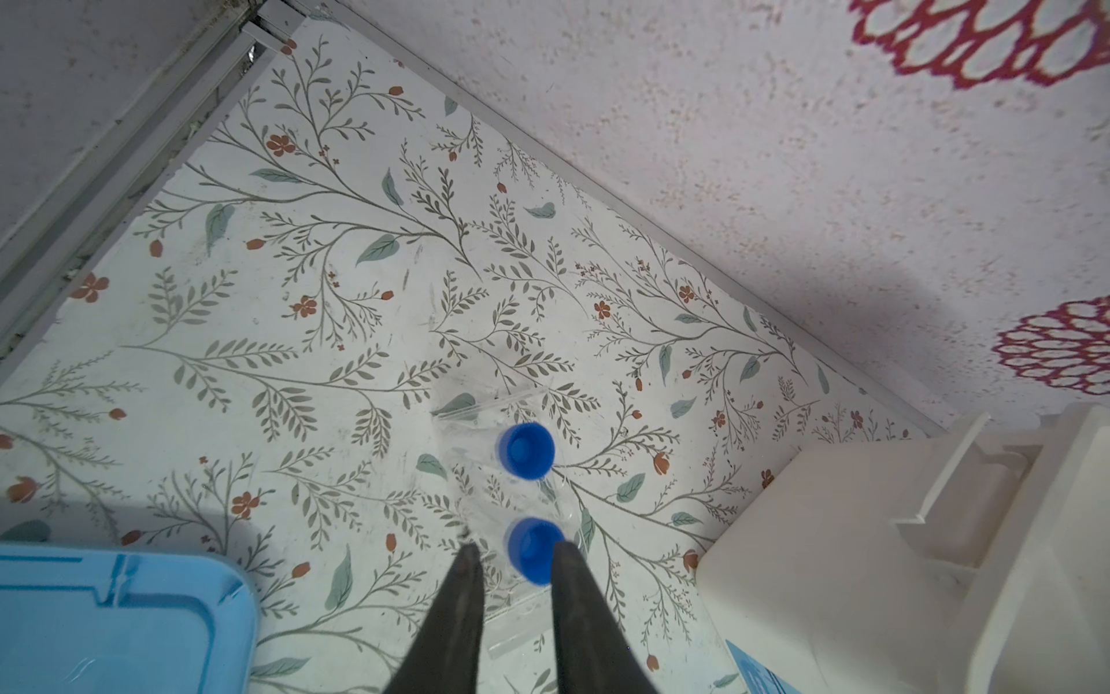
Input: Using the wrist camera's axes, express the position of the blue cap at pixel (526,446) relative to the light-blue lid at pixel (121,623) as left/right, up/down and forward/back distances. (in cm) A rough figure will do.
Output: right: 20 centimetres, up: 10 centimetres, back: 8 centimetres
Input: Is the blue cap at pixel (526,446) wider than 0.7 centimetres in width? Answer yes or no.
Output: yes
